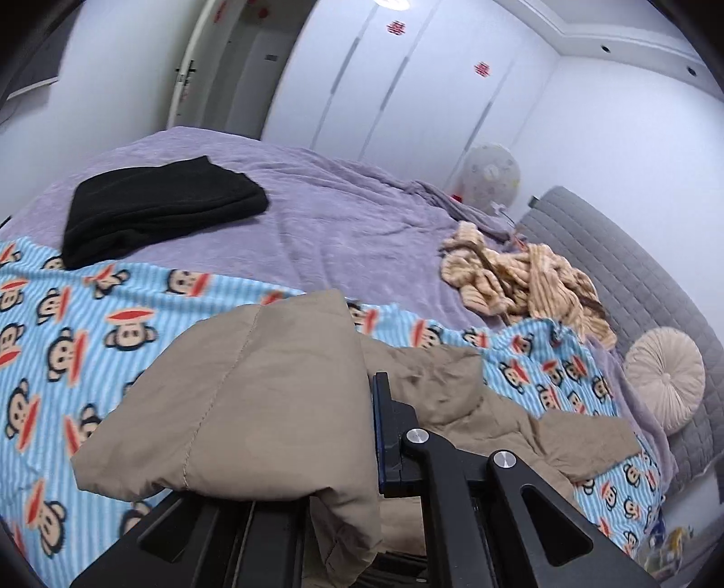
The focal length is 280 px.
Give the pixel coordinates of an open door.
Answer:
(202,77)

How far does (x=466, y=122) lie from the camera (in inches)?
66.02

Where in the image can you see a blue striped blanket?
(90, 334)

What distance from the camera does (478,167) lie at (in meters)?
1.710

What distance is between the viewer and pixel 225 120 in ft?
6.983

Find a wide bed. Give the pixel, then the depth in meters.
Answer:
[345, 218], 0.724 meters

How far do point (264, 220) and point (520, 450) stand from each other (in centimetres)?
67.0

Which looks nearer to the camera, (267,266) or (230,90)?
(267,266)

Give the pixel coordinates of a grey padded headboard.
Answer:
(633, 271)

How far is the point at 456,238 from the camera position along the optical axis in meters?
0.828

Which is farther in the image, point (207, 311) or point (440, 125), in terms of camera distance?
point (440, 125)

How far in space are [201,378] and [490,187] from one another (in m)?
2.132

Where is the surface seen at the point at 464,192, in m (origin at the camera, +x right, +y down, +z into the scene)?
(0.752, -0.880, 1.885)

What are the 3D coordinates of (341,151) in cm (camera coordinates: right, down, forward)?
(-16.6, -113.6, 177.1)

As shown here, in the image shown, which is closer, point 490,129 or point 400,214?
point 400,214

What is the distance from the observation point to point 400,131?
171.5cm

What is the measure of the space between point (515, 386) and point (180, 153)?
3.893ft

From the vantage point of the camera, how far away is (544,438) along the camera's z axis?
1.221 ft

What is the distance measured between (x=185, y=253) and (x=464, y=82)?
2.162 meters

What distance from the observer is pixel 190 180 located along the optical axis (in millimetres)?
485

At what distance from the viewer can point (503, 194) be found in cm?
176.3

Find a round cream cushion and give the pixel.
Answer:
(664,380)
